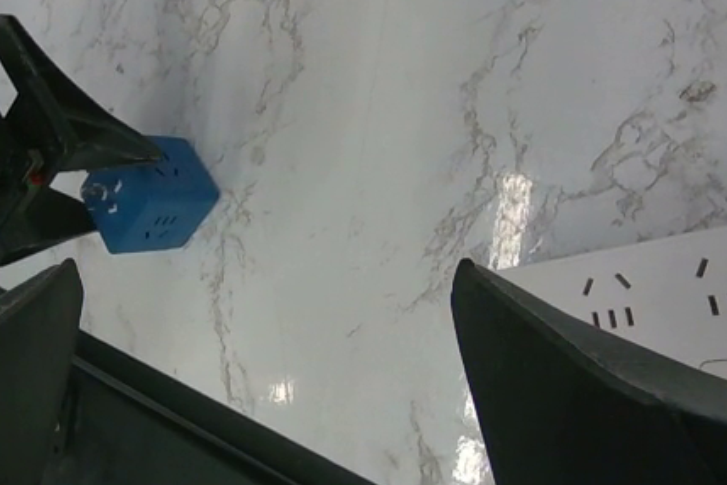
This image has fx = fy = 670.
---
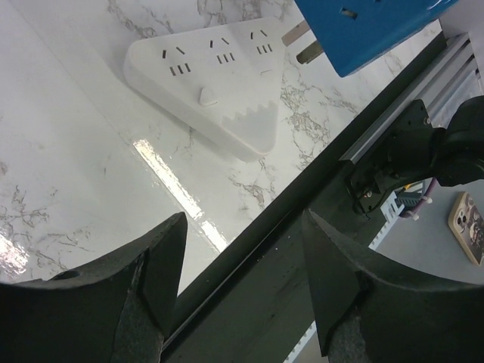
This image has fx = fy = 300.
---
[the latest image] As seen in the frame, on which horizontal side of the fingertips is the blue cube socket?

right

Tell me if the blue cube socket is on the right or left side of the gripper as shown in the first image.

left

